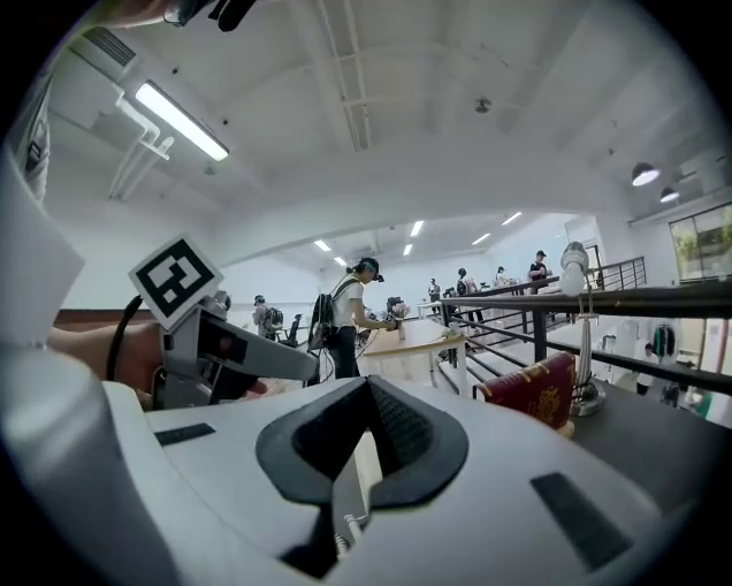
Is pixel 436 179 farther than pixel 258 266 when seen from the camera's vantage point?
No

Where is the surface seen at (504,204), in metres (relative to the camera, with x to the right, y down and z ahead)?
(2.099, -1.343, 2.032)

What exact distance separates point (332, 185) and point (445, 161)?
1.741 m

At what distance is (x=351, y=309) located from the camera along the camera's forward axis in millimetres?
1354

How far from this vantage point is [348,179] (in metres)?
2.235

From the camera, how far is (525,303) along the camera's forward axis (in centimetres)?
72.7

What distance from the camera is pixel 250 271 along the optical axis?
3443 millimetres

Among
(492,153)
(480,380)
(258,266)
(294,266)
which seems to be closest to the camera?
(480,380)

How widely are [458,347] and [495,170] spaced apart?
280.0 cm

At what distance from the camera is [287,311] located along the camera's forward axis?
4.603 m

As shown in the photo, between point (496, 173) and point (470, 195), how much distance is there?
0.715 meters

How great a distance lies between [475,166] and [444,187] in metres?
0.712

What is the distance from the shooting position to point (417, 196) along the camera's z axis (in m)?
2.158

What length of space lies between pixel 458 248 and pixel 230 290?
5.892 meters

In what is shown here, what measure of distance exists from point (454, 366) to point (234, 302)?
152.47 inches

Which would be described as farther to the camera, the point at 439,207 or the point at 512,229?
the point at 512,229

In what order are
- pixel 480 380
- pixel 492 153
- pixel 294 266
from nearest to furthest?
1. pixel 480 380
2. pixel 492 153
3. pixel 294 266

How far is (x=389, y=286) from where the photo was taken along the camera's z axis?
5.333 meters

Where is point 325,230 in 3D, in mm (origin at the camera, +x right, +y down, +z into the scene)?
(-563, -855, 2276)

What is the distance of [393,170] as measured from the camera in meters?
2.169

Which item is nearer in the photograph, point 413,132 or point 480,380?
point 480,380

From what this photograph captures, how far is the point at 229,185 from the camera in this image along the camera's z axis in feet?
7.180

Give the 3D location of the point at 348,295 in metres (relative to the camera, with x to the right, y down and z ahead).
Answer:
(-0.140, 0.018, 1.350)
